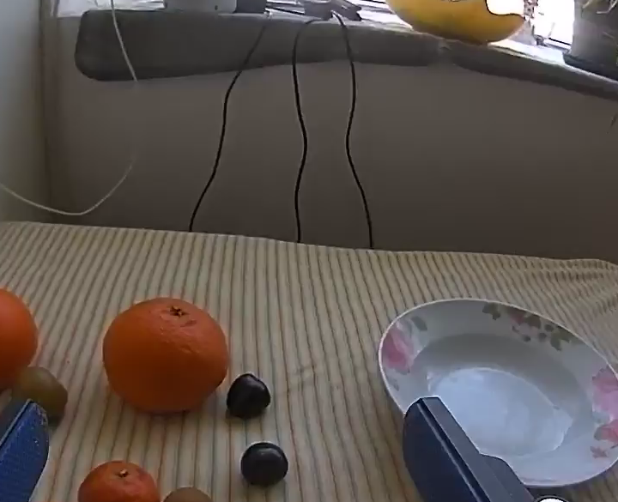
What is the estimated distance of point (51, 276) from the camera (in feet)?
1.291

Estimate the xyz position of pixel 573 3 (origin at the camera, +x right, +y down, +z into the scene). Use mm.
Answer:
(419, -372, 672)

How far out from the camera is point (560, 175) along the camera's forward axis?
65.7 cm

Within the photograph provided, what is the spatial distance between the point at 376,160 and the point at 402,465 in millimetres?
417

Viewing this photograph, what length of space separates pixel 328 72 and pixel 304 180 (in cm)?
13.1

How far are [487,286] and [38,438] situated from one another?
17.20 inches

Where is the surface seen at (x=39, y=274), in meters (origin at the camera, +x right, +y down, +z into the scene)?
(-0.221, 0.019, 0.396)

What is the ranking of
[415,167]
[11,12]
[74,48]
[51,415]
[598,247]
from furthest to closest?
[598,247], [415,167], [74,48], [11,12], [51,415]

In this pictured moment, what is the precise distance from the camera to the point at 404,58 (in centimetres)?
57.6

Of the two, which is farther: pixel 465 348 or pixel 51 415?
pixel 465 348

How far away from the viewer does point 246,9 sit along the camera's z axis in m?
0.592

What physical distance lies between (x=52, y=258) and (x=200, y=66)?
0.276 m

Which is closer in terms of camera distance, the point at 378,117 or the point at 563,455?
the point at 563,455

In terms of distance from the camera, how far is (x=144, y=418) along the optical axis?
11.31 inches

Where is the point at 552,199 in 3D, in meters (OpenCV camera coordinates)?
(0.338, -0.071, 0.672)

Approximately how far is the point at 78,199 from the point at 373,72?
0.392 meters

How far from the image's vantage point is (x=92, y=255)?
42.9 centimetres

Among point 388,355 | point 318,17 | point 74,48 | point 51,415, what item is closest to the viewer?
point 51,415

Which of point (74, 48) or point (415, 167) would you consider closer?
point (74, 48)

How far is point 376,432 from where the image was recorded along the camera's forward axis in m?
0.302

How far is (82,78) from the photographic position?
0.555 meters

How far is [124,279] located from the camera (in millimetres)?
404

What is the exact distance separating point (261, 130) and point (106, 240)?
22.7 centimetres
